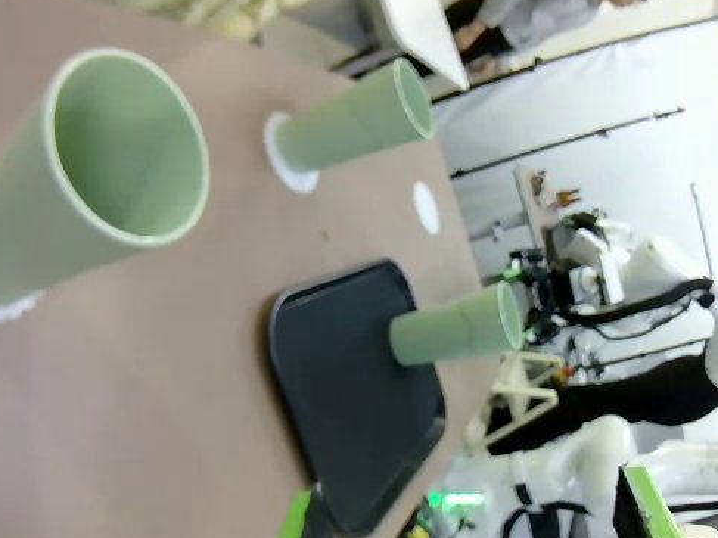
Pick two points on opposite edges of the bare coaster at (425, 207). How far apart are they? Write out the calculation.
Physical size: about 10.2 cm
Opposite edges: (416, 182), (436, 234)
Size in the image = sqrt((436 - 416)^2 + (234 - 182)^2) = 56 px
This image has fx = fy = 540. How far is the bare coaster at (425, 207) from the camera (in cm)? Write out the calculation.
Depth = focal length * physical size / size in the image = 540 * 10.2 / 56 = 98.4 cm
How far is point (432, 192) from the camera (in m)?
1.018
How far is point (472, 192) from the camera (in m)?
2.844
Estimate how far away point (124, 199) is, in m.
0.232
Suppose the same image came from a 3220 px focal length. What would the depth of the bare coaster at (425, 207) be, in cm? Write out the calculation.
Depth = focal length * physical size / size in the image = 3220 * 10.2 / 56 = 586.5 cm
